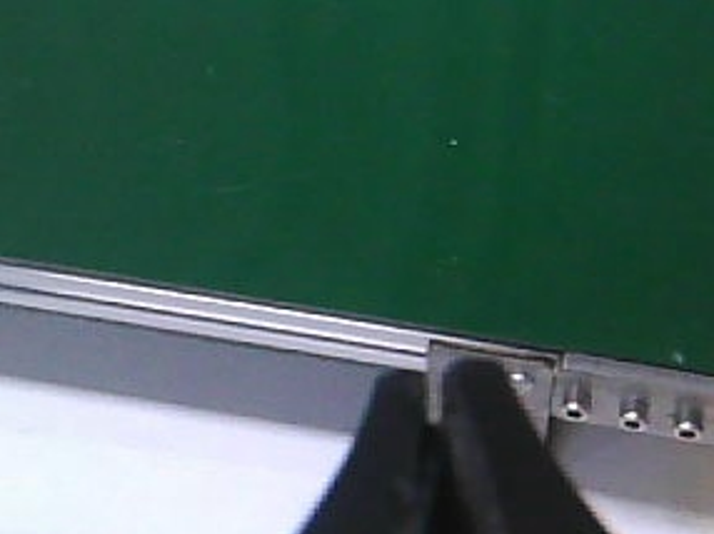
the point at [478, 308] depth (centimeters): 32.0
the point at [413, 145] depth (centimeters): 34.9
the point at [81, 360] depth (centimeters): 39.8
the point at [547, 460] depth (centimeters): 9.4
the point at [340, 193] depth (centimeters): 34.2
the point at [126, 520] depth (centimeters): 37.0
